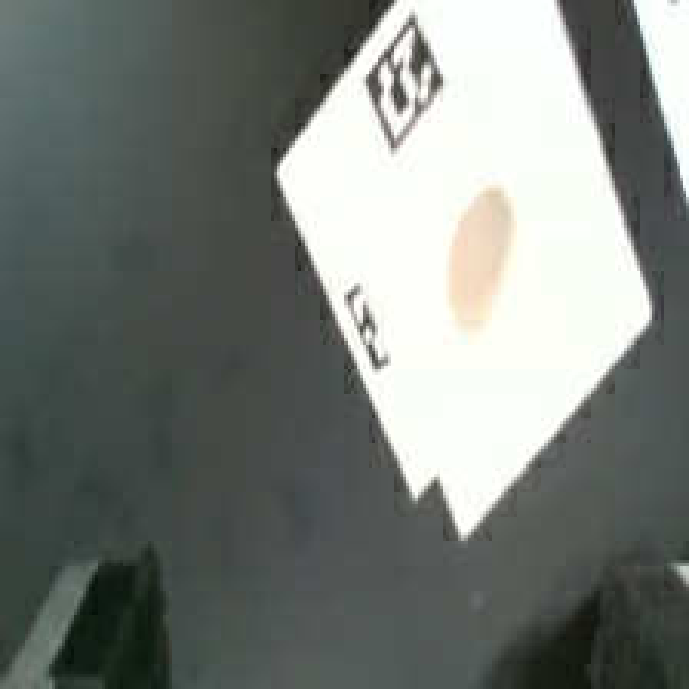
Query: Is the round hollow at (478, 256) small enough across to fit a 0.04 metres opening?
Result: Yes
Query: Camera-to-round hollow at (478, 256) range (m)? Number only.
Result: 0.186
